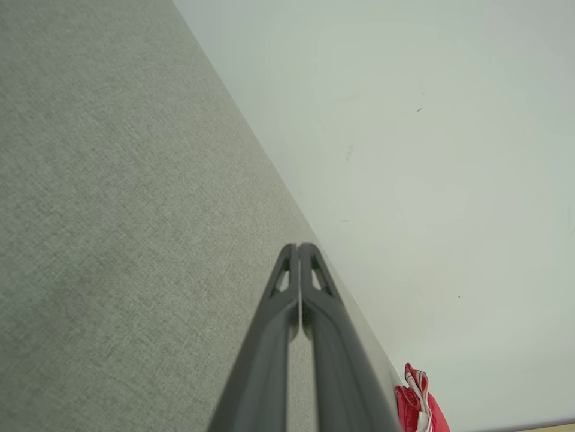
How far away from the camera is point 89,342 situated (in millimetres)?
130

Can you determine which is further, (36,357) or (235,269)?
(235,269)

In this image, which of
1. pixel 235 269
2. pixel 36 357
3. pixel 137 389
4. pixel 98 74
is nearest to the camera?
pixel 36 357

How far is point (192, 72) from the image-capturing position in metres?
0.286

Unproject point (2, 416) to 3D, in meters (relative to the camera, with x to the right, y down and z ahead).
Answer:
(-0.100, 0.071, 0.100)

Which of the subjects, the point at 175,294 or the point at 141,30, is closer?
the point at 175,294

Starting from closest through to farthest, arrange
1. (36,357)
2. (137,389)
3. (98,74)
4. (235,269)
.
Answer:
(36,357) → (137,389) → (98,74) → (235,269)

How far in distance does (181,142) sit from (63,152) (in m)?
0.091

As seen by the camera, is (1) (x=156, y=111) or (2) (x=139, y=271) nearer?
(2) (x=139, y=271)

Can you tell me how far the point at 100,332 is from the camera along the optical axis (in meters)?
0.135

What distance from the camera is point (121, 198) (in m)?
0.163

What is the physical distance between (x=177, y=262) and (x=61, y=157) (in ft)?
0.267

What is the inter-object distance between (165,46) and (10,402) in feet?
0.885

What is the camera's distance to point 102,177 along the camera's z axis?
0.158 m

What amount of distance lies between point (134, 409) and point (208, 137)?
204mm

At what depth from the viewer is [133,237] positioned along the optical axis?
0.162m

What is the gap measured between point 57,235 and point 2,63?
0.086 metres

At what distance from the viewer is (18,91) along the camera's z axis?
0.135 meters

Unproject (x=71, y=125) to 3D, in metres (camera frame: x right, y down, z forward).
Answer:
(-0.113, -0.047, 0.152)

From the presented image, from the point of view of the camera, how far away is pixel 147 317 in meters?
0.155

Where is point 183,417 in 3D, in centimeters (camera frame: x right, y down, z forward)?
(-5.4, 10.4, 15.5)

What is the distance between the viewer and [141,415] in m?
0.138

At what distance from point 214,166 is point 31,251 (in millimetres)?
151
